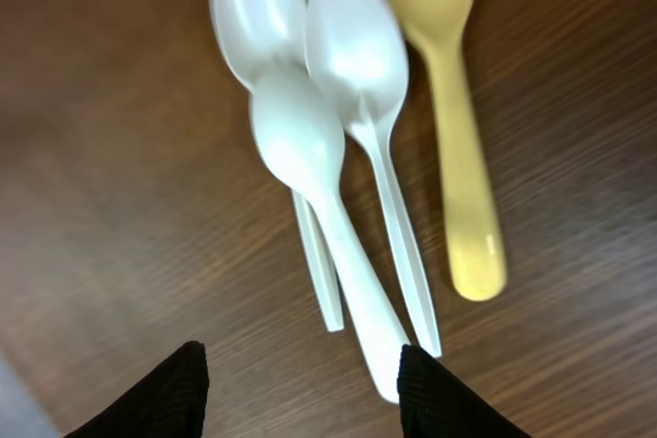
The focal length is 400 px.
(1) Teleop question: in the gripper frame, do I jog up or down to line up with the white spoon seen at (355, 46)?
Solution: up
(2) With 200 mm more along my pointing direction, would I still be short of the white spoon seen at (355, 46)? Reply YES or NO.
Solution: NO
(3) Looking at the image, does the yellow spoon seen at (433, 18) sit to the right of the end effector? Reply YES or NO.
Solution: YES
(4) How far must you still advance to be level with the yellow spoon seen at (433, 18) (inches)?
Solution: 3.9 in
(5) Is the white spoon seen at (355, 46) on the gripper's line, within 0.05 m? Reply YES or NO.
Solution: NO
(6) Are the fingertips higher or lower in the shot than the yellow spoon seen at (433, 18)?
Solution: lower
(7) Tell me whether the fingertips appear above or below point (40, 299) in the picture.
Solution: below
